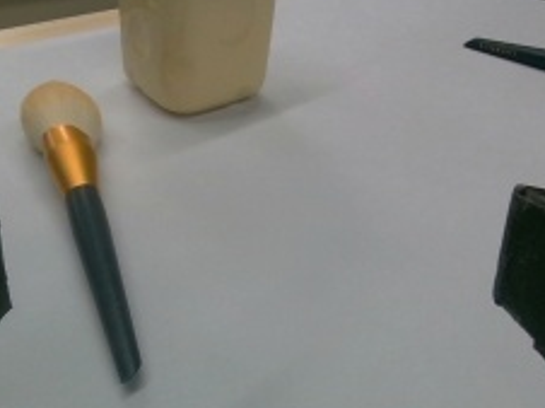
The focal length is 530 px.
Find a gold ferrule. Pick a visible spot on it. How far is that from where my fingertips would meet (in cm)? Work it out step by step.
Where the fingertips would meet: at (243, 208), depth ≈ 11.4 cm
Gold ferrule: at (71, 158), depth ≈ 25.8 cm
Forward = object depth - fingertip depth = 25.8 - 11.4 = 14.4 cm
Right of the fingertips ≈ -7.2 cm
Down from the fingertips ≈ -1.5 cm
Total distance = √(forward² + right² + down²) = √(14.4² + (-7.2)² + (-1.5)²) = 16.2 cm
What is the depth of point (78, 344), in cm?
19.7
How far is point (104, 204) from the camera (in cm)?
26.6
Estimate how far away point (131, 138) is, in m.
0.32
